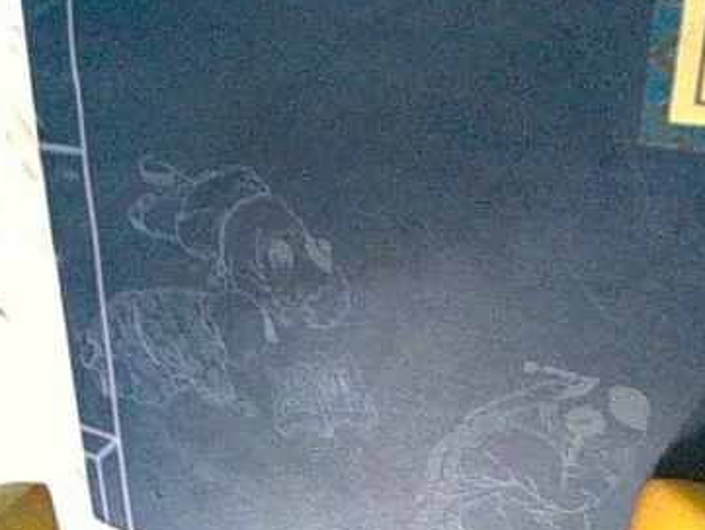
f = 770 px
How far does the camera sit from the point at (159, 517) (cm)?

It's about 13.9 centimeters away.

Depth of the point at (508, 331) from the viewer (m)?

Looks like 0.092 meters.

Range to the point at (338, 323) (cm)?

Depth: 10.3 centimeters.

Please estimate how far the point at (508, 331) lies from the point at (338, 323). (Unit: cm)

That's roughly 2.3 centimeters.

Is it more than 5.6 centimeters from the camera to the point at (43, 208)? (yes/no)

yes

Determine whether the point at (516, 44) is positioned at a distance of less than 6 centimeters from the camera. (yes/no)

no

